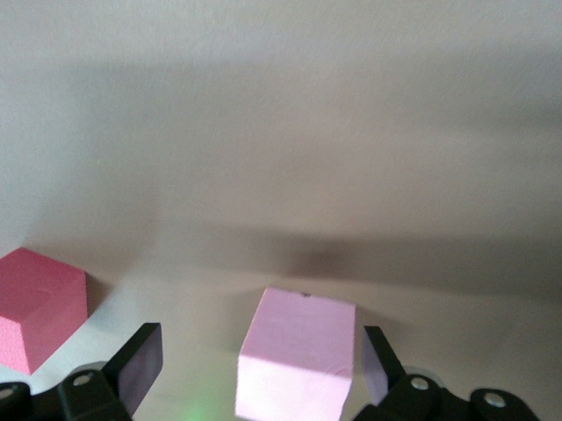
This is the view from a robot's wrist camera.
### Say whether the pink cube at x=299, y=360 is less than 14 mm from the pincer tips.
No.

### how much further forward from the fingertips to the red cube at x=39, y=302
Still 71 mm.

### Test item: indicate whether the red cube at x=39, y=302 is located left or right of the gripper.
Pretty sure it's left.

